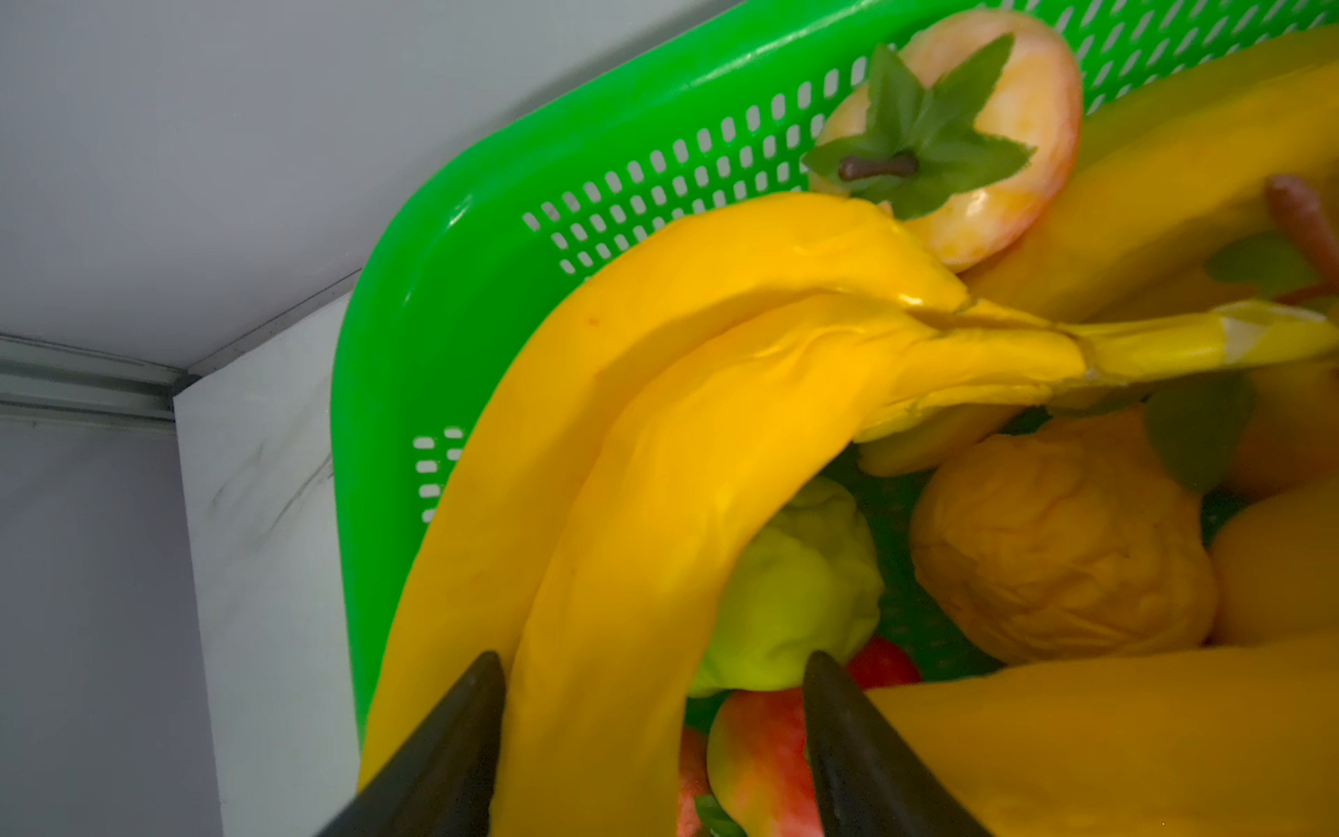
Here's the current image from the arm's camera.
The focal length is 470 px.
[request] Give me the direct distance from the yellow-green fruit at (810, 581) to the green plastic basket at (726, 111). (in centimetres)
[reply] The distance is about 12.5 cm.
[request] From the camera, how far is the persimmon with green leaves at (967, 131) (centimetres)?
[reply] Around 9.7 cm.
